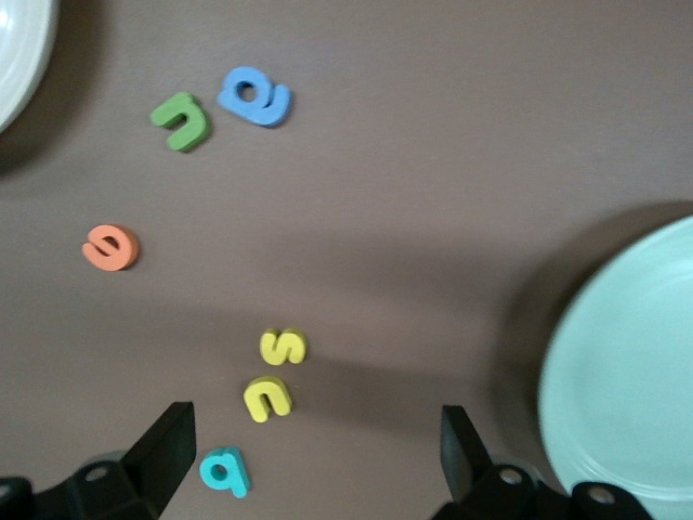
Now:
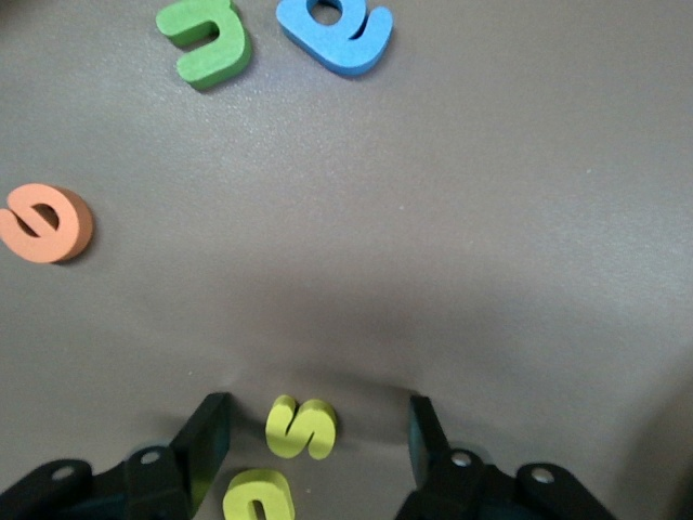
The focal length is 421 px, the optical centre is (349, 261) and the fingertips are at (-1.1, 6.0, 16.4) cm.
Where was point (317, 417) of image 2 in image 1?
[291, 338]
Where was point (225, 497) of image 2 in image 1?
[245, 394]
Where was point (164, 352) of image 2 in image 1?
[192, 313]
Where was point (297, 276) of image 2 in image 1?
[264, 251]
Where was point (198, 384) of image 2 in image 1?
[217, 329]
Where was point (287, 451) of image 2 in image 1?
[276, 361]
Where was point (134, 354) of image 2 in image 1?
[175, 317]
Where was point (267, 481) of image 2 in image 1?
[268, 381]
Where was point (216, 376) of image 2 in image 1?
[226, 323]
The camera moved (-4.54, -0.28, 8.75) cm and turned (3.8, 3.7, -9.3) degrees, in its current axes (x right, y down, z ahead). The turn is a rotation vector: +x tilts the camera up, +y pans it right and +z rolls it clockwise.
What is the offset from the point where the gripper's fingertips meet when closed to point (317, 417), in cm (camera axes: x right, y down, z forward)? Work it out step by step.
In image 1: (291, 338)
Lens distortion: small
Without the rotation = (291, 338) rotated by (-3.8, -3.7, 9.3) degrees = (248, 355)
Parallax in x = 248 - 317 = -69 px
Pixels from centre = 248 - 349 = -101 px
Depth = (focal length * move right - pixels from centre * move ahead) / parallax = (421 * (-4.54) - (-101) * 8.75) / (-69) = (-1911.34 - (-883.75)) / (-69) = -1027.59 / (-69) = 14.9 cm
Right of the camera = (x - centre x) * depth / focal length = (317 - 349) * 14.9 / 421 = -1.1 cm
Down from the camera = (y - centre y) * depth / focal length = (417 - 261) * 14.9 / 421 = 5.5 cm
Offset = (right, down, depth) - fingertips = (-1.1, 5.5, 14.9) - (-1.1, 6.0, 16.4) = (0.0, -0.5, -1.5) cm
Is that point where the fingertips would close? yes
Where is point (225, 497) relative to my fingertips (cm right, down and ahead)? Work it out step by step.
In image 1: (245, 394)
Lens distortion: small
Without the rotation = (245, 394) rotated by (-3.8, -3.7, 9.3) degrees = (190, 407)
Parallax in y = 407 - 497 = -90 px
Pixels from centre = 407 - 261 = 146 px
Depth = (focal length * move down - pixels from centre * move ahead) / parallax = (421 * (-0.28) - 146 * 8.75) / (-90) = (-117.88 - 1277.5) / (-90) = -1395.38 / (-90) = 15.5 cm
Right of the camera ≈ -4.6 cm
Down from the camera ≈ 8.8 cm
Offset = (right, down, depth) - fingertips = (-4.6, 8.8, 15.5) - (-1.1, 6.0, 16.4) = (-3.5, 2.8, -0.9) cm
Is that point where the fingertips would close? no
